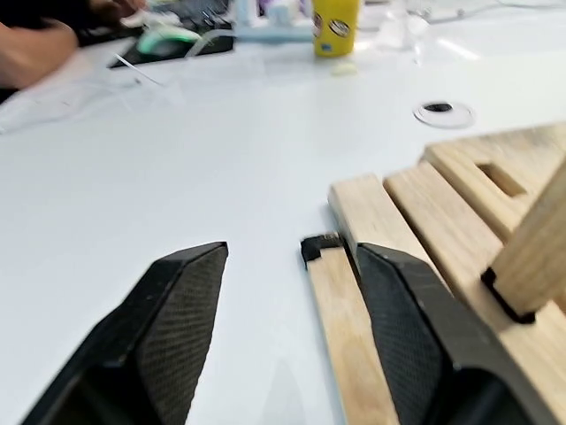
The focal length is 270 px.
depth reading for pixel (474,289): 13cm
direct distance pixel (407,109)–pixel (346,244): 21cm
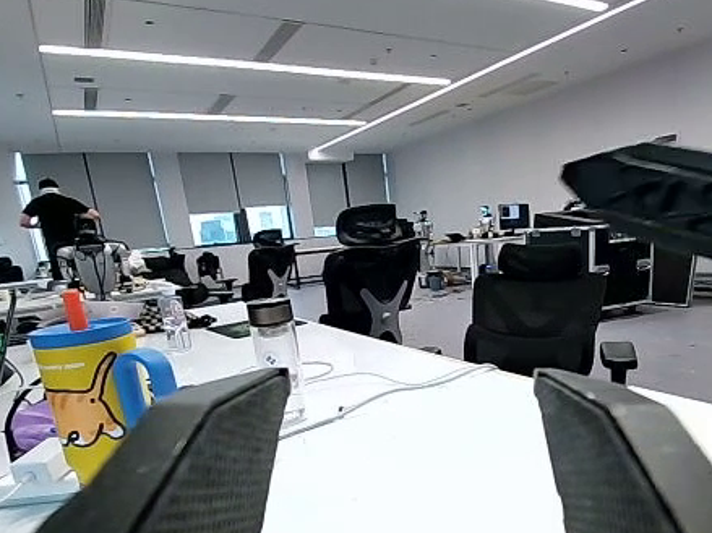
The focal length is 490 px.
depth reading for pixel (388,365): 95cm
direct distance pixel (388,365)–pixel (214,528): 90cm
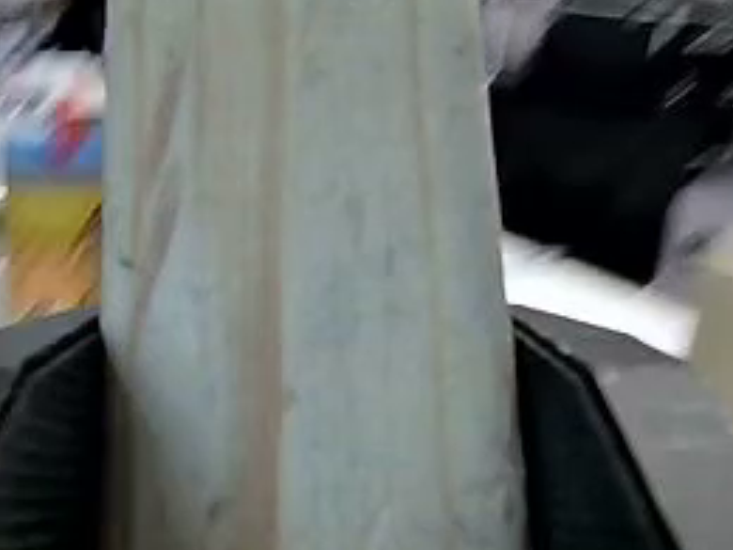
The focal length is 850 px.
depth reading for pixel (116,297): 8cm
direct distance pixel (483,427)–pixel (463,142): 3cm
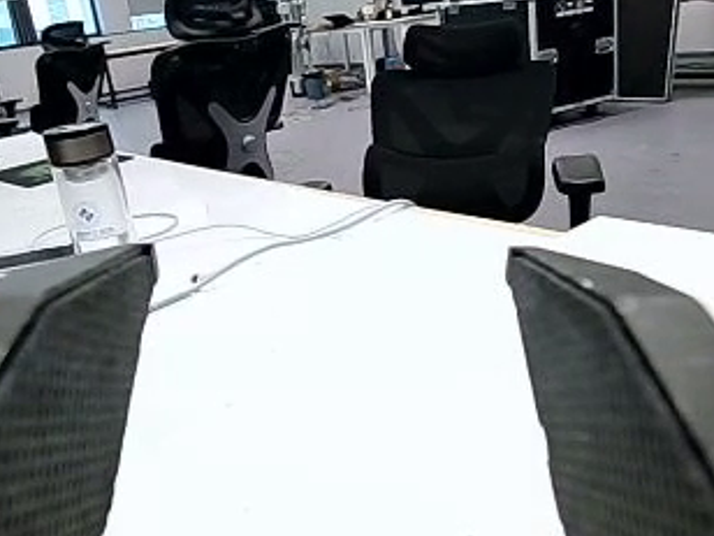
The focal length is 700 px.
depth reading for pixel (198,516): 41cm
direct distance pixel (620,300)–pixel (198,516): 38cm
